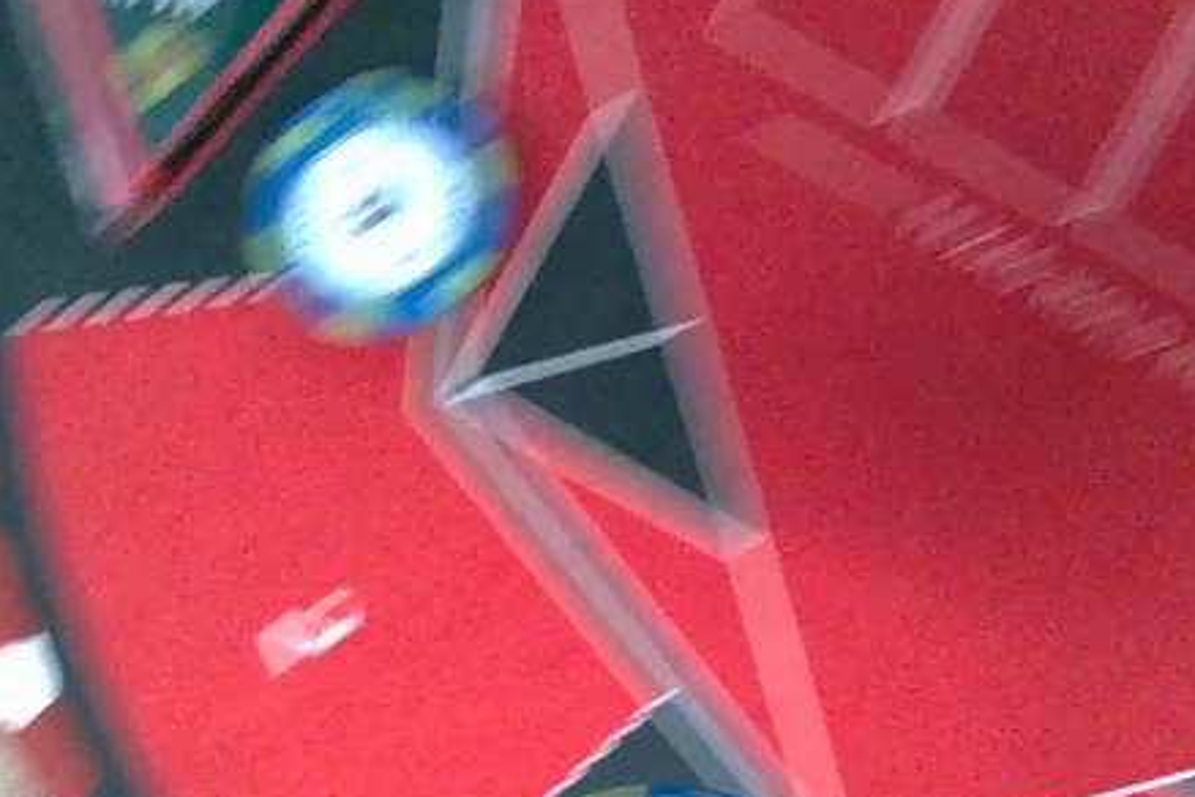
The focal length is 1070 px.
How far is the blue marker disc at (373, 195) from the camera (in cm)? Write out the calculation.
Actual size ≈ 4.1 cm
Edges: (295, 116), (468, 290)
Size in the image = sqrt((468 - 295)^2 + (290 - 116)^2) = 245 px
Depth = focal length * actual size / size in the image = 1070 * 4.1 / 245 = 17.9 cm
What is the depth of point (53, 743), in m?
0.195
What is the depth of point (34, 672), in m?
0.195
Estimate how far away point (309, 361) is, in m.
0.191
